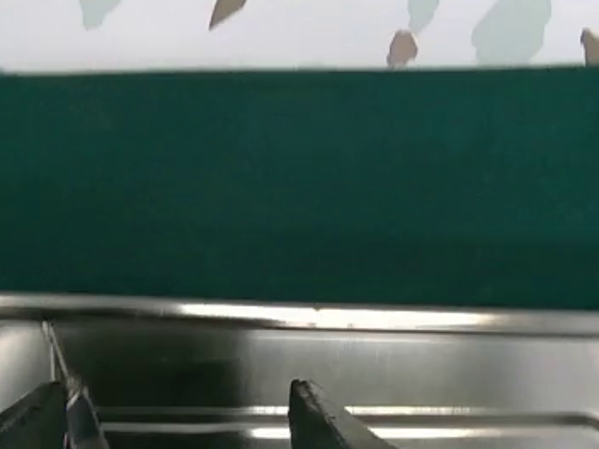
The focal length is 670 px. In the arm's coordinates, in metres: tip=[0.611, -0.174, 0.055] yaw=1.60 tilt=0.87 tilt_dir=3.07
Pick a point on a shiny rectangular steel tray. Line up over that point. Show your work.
Shiny rectangular steel tray: pixel (581, 420)
Where the gripper would land: (169, 374)
Gap right in the image ~ 0.123 m
Gap up in the image ~ -0.017 m
Image right, in the arm's axes = (cos(yaw), sin(yaw)) = (cos(1.60), sin(1.60)) = (-0.029, 1.000)
Image up, in the arm's axes = (-sin(yaw), cos(yaw)) = (-1.000, -0.029)
Move = gap right * image right + gap up * image up = 0.123 * (-0.029, 1.000) + (-0.017) * (-1.000, -0.029) = (0.013, 0.123) m
Goal = tip + move = (0.611, -0.174) + (0.013, 0.123) = (0.624, -0.051) m
Length of the move = sqrt(0.013**2 + 0.123**2) = 0.124 m
Lined up to begin with (within 0.02 m)? 0.124 >= 0.02, so no
